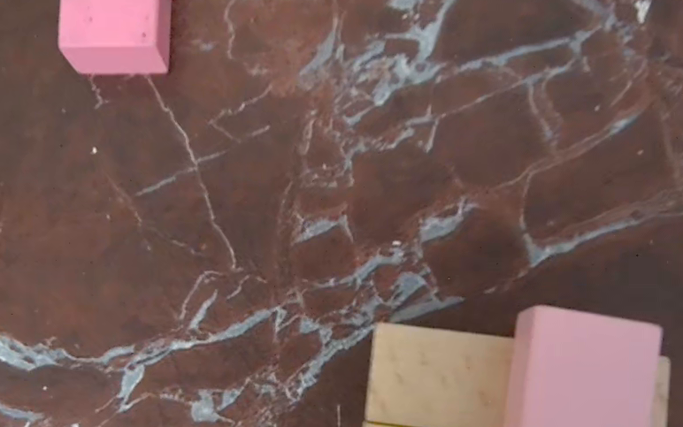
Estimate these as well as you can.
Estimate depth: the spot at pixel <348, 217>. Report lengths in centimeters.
Somewhere near 18.0cm.
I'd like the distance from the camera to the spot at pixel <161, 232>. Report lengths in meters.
Depth: 0.178m.
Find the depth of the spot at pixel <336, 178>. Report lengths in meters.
I'd estimate 0.183m.
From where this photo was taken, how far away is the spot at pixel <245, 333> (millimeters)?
Roughly 171mm.
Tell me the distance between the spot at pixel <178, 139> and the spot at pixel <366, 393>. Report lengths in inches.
Roughly 3.6in.
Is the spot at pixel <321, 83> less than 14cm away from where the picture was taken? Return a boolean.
False
